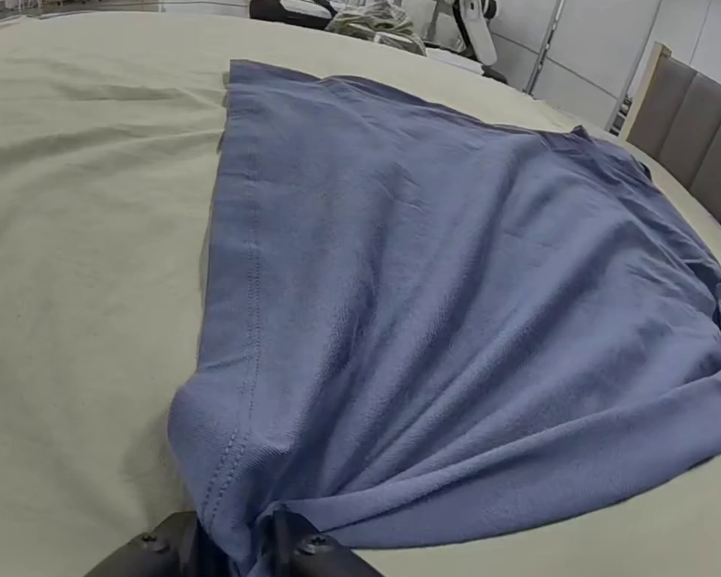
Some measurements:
[request] Depth estimate for pixel column 125, row 1, please. Reply in plain English.
[reply] From where the picture was taken, pixel column 125, row 1 is about 467.2 cm away.
[request] Q: distance between pixel column 59, row 154 and pixel column 124, row 328? Reply in plain English.
[reply] Straight-line distance, pixel column 59, row 154 to pixel column 124, row 328: 15.0 cm.
[request] Quick one: depth of pixel column 479, row 55? Reply in plain English.
[reply] The z-distance from the camera to pixel column 479, row 55 is 251.2 cm.
[request] Determine whether pixel column 487, row 473 is positioned at a distance of less than 6.5 cm from the camera.
[reply] nope
[request] When you look at this photo, can you tell me which of the two, pixel column 59, row 154 or pixel column 124, row 328, is positioned farther away from the camera that took it? Reply in plain English.
[reply] Depth comparison of pixel column 59, row 154 and pixel column 124, row 328: the farther is pixel column 59, row 154.
[request] please estimate depth for pixel column 99, row 116
Reply in plain English.
[reply] The depth of pixel column 99, row 116 is 24.9 cm.
[request] please estimate depth for pixel column 233, row 387
Reply in plain English.
[reply] In camera coordinates, pixel column 233, row 387 has a depth of 12.2 cm.
